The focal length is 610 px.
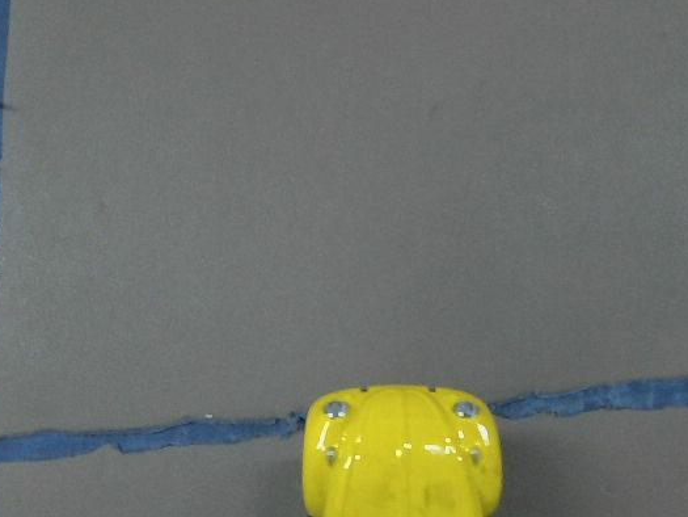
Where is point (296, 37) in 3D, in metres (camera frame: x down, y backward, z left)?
(-0.084, -0.235, 0.018)

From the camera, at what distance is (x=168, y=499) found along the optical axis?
7.70 inches

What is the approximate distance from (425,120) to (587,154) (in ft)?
0.196

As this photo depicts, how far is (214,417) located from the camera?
7.92 inches

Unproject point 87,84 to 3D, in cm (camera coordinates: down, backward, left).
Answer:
(-6.6, -23.4, 9.7)

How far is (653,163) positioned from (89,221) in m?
0.202

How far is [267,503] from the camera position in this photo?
19.4 cm

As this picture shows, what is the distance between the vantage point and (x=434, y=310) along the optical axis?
0.678 feet

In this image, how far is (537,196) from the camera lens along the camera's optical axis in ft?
0.705

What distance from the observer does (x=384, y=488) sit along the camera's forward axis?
5.17 inches

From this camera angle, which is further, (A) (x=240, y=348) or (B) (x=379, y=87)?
(B) (x=379, y=87)

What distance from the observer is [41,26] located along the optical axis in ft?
0.790

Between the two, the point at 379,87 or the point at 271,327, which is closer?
the point at 271,327

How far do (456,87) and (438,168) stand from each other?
0.108 ft

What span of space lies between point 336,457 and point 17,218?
0.154 m

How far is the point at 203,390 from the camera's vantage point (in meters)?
0.204

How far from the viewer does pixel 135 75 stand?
23.4 centimetres

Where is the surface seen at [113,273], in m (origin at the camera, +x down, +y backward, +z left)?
(0.005, -0.215, 0.081)

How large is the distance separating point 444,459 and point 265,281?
10.0 centimetres

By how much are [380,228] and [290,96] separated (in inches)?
2.42
